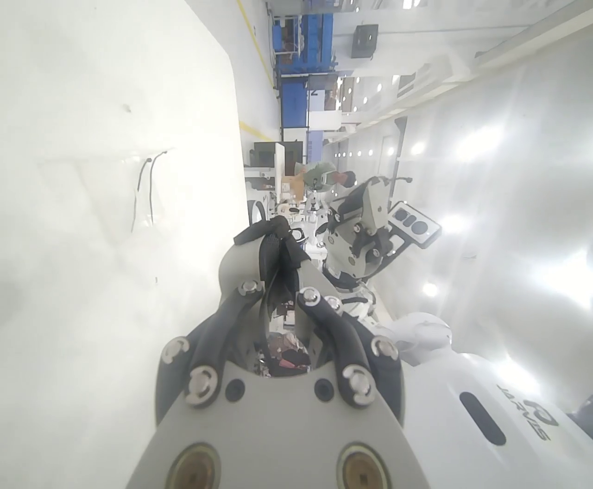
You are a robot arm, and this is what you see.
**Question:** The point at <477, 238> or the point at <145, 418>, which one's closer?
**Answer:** point at <145, 418>

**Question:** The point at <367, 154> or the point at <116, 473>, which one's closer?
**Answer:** point at <116, 473>

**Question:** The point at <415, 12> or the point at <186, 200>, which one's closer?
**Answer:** point at <186, 200>

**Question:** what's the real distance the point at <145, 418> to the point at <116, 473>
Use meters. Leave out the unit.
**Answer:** 0.05

